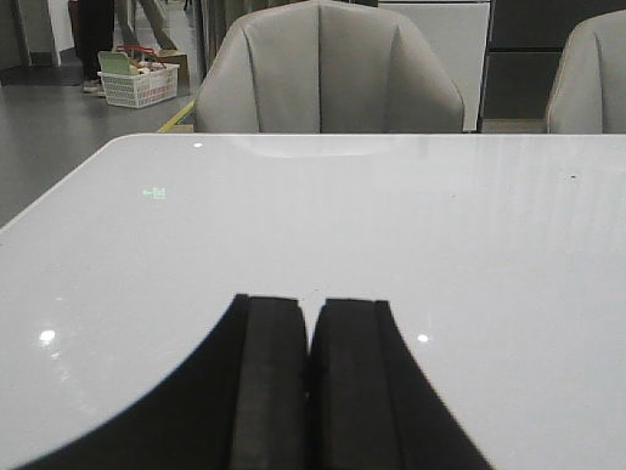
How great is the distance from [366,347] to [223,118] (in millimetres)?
978

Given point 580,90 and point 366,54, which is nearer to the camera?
point 580,90

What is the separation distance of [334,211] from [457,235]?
131mm

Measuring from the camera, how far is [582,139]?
84.7cm

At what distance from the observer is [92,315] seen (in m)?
0.463

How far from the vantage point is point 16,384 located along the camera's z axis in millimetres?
391

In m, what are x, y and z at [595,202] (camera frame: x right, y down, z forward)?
(0.303, -0.036, 0.643)

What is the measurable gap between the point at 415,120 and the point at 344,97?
0.479 feet

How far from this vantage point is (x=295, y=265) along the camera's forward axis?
52.7 cm

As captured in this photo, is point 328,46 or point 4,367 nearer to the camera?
point 4,367

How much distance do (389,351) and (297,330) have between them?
0.016m

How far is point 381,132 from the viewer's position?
112.0 cm

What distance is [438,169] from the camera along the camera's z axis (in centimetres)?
74.5

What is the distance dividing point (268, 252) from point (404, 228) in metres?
0.140

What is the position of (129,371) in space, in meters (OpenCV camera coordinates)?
(-0.122, 0.090, 0.403)

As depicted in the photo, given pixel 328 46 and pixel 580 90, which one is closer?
pixel 580 90

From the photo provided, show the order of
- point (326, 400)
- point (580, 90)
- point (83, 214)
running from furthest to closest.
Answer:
point (580, 90) > point (83, 214) > point (326, 400)

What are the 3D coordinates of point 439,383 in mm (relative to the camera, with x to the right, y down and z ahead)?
(81, 94, 387)

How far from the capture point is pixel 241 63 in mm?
1070

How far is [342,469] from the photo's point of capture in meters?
0.073

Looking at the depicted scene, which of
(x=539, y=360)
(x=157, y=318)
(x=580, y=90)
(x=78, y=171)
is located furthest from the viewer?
(x=580, y=90)

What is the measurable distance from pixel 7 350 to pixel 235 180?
35.1 cm

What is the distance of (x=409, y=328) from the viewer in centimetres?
44.1
